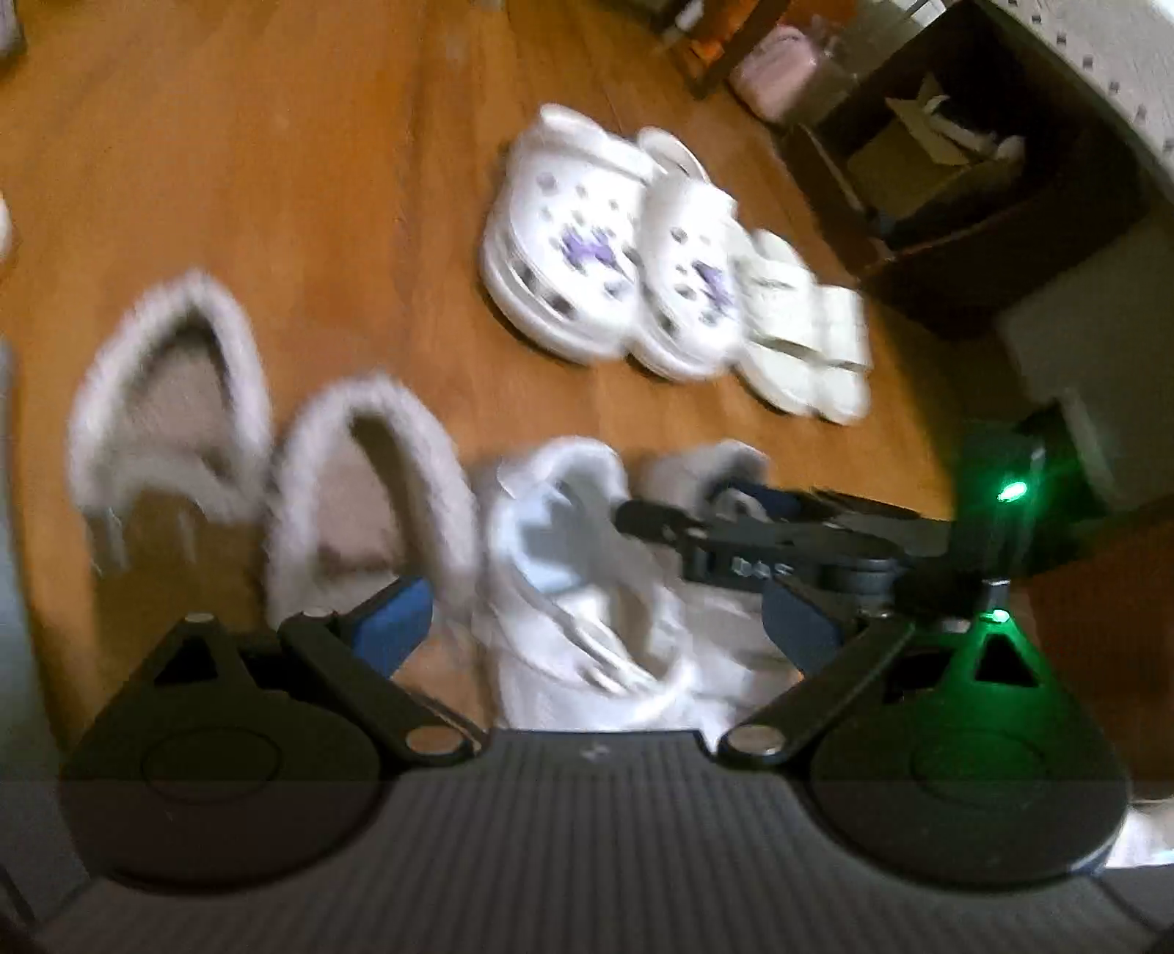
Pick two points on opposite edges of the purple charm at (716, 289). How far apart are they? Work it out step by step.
Physical span ≈ 4.2 cm
Endpoints: (704, 262), (726, 309)
Span in pixels = √((726 − 704)² + (309 − 262)²) = 52 px
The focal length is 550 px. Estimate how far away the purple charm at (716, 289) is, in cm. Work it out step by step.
Distance from the camera = focal length × physical span / span in pixels = 550 × 4.2 / 52 = 44.4 cm
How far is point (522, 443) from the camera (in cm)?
36.9
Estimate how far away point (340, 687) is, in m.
0.070
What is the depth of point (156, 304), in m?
0.166
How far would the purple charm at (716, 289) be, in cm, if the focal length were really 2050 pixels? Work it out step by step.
Distance from the camera = focal length × physical span / span in pixels = 2050 × 4.2 / 52 = 165.6 cm
